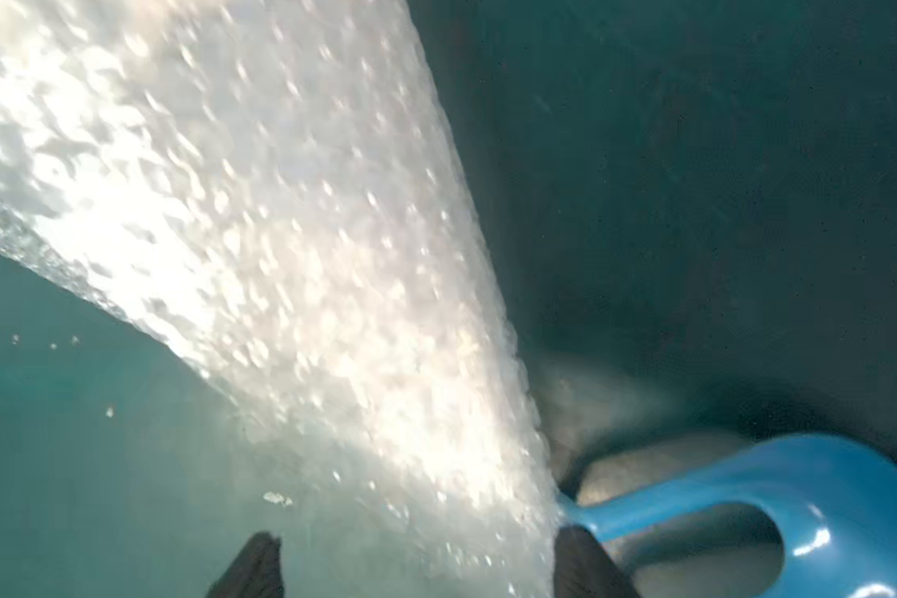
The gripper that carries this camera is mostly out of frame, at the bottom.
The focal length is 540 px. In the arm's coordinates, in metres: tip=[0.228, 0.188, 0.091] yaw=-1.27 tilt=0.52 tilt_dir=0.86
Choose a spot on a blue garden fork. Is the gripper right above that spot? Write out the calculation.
Blue garden fork: at (892, 557)
Going straight down, the gripper lands at: (477, 443)
Offset right in the picture ≈ 0.101 m
Offset up in the picture ≈ -0.009 m
Picture right, in the arm's axes = (cos(yaw), sin(yaw)) = (cos(-1.27), sin(-1.27)) = (0.296, -0.955)
Picture up, in the arm's axes = (-sin(yaw), cos(yaw)) = (0.955, 0.296)
Move = offset right × picture right + offset up × picture up = 0.101 × (0.296, -0.955) + (-0.009) × (0.955, 0.296) = (0.021, -0.099) m
Goal = tip + move = (0.228, 0.188) + (0.021, -0.099) = (0.249, 0.089) m
Distance to move = √(0.021² + (-0.099)²) = 0.101 m
Lined up (within 0.02 m)? 0.101 ≥ 0.02, so no
